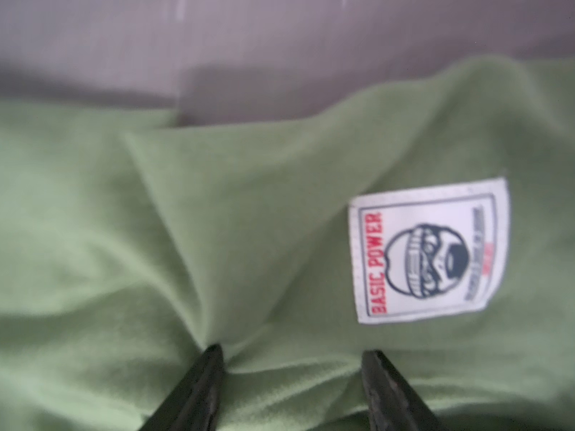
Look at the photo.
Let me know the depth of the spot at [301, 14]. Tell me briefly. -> Looks like 7.3 centimeters.
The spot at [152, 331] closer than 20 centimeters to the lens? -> Yes.
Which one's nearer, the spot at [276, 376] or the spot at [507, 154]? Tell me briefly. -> The spot at [507, 154], I think.
